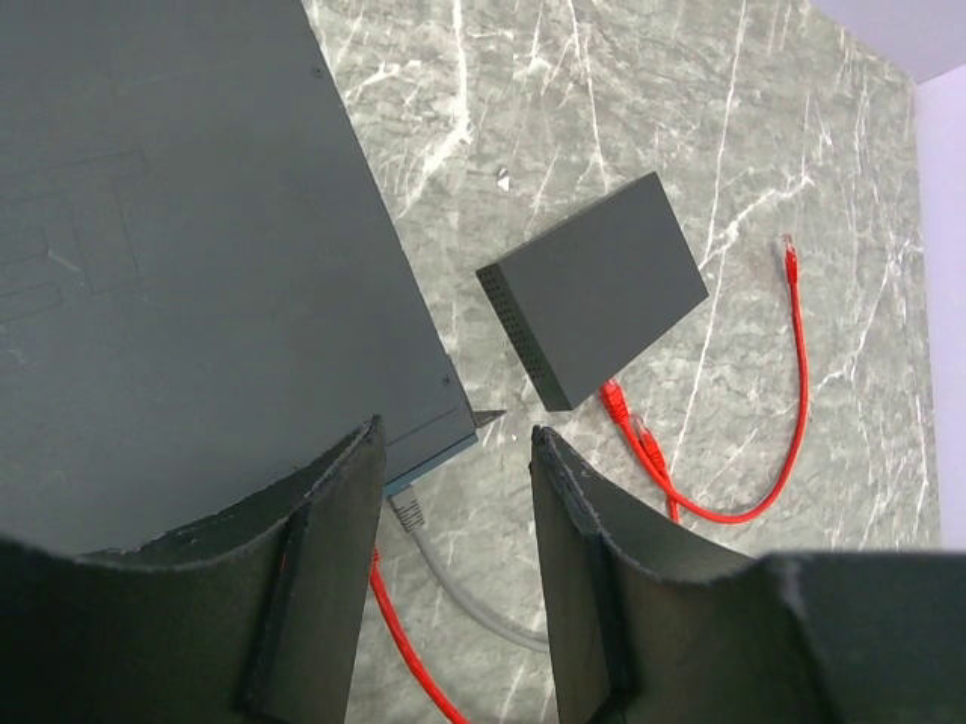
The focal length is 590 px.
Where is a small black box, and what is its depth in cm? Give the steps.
Location: (592, 290)
Edge pixels: (562, 223), (637, 354)
Size in the image = √((637 − 562)² + (354 − 223)²) = 151 px
Actual size ≈ 9.8 cm
Distance from the camera = focal length × actual size / size in the image = 590 × 9.8 / 151 = 38.3 cm
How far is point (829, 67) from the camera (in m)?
0.608
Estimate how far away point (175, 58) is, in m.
0.236
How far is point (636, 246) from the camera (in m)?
0.395
